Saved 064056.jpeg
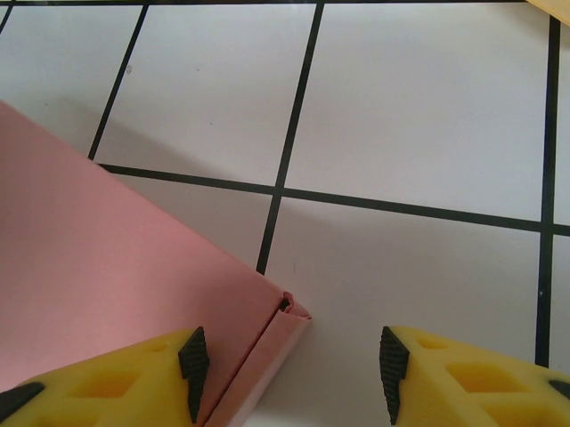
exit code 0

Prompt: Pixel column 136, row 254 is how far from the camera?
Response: Relative to the camera, pixel column 136, row 254 sits at a depth of 12.1 cm.

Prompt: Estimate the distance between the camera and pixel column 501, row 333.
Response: The distance between the lens and pixel column 501, row 333 is 11.7 cm.

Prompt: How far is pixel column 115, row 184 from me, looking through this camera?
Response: By my estimate, pixel column 115, row 184 is 13.3 cm from the camera.

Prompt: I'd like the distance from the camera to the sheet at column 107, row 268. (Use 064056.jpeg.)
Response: In camera coordinates, the sheet at column 107, row 268 has a depth of 12.3 cm.

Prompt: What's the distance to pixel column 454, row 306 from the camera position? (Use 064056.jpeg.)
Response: The camera's distance to pixel column 454, row 306 comes out to 12.2 cm.

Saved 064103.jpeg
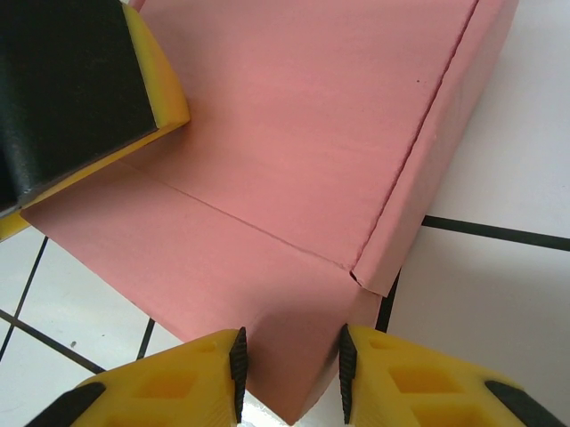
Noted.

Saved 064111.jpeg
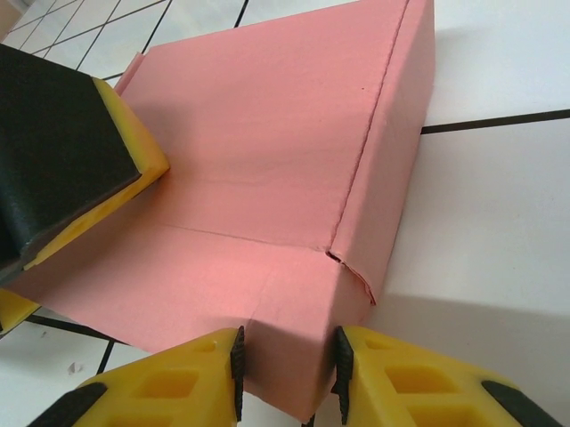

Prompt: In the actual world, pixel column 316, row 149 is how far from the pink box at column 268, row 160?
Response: The straight-line distance between pixel column 316, row 149 and the pink box at column 268, row 160 is 1.7 cm.

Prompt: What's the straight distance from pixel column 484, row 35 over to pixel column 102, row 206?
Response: The actual distance between pixel column 484, row 35 and pixel column 102, row 206 is close to 16.6 cm.

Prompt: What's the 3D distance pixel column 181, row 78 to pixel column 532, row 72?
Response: The distance separating pixel column 181, row 78 and pixel column 532, row 72 is roughly 14.6 cm.

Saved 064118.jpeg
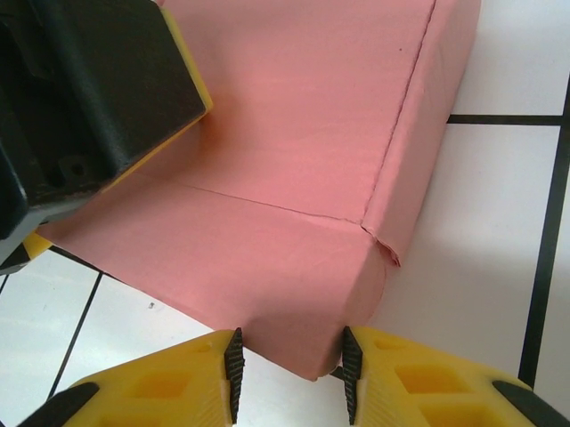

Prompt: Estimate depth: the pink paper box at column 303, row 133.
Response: The distance from the camera to the pink paper box at column 303, row 133 is 11.1 cm.

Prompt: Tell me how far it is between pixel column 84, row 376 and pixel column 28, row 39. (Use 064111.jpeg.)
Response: As the crow flies, pixel column 84, row 376 to pixel column 28, row 39 is 53.1 cm.

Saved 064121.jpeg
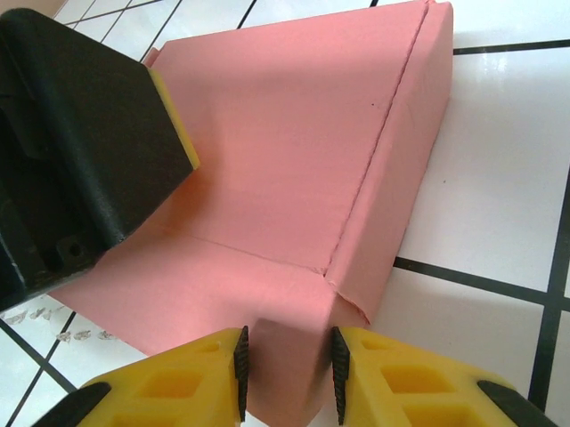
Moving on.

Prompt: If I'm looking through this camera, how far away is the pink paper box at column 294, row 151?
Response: From where the picture was taken, the pink paper box at column 294, row 151 is about 11.4 cm away.

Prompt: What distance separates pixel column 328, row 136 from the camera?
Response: The distance from the camera to pixel column 328, row 136 is 11.0 cm.

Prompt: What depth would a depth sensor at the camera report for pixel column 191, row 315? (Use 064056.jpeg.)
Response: The camera depth at pixel column 191, row 315 is 11.3 cm.

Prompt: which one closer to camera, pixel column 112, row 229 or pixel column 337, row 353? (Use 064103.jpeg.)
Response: Of pixel column 112, row 229 and pixel column 337, row 353, the shallower in depth is pixel column 337, row 353.

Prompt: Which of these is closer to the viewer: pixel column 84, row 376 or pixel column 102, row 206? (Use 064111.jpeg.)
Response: Of pixel column 102, row 206 and pixel column 84, row 376, the one nearer the lens is pixel column 102, row 206.

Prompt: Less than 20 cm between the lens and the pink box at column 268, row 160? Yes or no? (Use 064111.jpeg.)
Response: Yes.

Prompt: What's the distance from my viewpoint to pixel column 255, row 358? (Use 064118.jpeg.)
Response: Looking through the camera, pixel column 255, row 358 is about 13.8 cm away.

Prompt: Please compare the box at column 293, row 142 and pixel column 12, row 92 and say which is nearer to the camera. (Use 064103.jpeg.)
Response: The nearer to the camera, of the box at column 293, row 142 and pixel column 12, row 92, is pixel column 12, row 92.

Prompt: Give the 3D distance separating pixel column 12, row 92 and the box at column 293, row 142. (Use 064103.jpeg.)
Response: Between pixel column 12, row 92 and the box at column 293, row 142, the distance is 6.9 cm.

